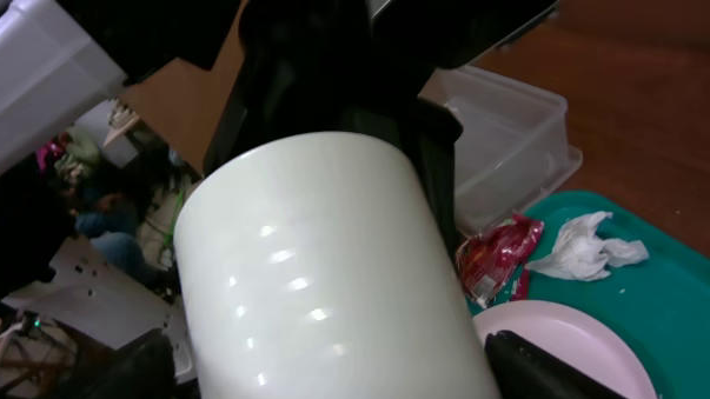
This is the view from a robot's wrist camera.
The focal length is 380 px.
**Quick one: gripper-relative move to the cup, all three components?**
Go 0.1 cm to the left, 3.1 cm up and 1.2 cm back.

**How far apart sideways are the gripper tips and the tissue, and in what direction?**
Roughly 27.7 cm to the right.

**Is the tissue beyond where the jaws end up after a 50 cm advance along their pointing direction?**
No.

